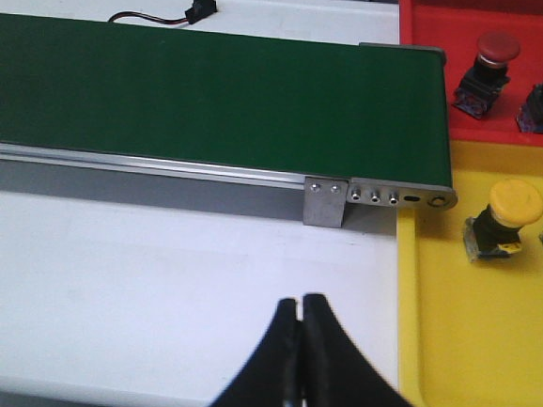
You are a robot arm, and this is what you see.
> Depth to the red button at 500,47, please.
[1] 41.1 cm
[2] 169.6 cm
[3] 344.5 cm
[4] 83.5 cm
[1]
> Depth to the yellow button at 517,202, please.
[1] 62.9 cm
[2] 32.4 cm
[2]
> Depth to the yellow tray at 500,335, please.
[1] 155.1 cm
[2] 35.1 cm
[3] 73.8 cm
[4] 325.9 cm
[2]
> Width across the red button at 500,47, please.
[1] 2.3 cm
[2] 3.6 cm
[2]
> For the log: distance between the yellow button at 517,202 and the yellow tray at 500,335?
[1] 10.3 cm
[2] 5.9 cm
[1]
